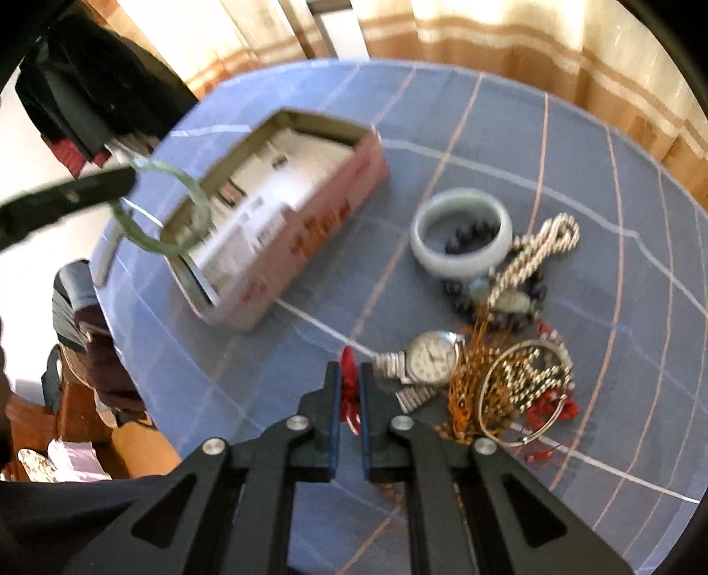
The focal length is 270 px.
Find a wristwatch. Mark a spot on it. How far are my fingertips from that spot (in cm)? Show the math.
Where the fingertips would meet: at (349, 376), depth ≈ 12.9 cm
Wristwatch: at (431, 360), depth ≈ 15.6 cm
Forward = object depth − fingertip depth = 15.6 − 12.9 = 2.7 cm
Right of the fingertips ≈ 5.0 cm
Down from the fingertips ≈ -0.1 cm
Distance = √(forward² + right² + down²) = √(2.7² + 5.0² + (-0.1)²) = 5.7 cm
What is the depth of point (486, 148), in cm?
19.9
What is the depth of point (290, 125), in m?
0.265
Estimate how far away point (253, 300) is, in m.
0.194
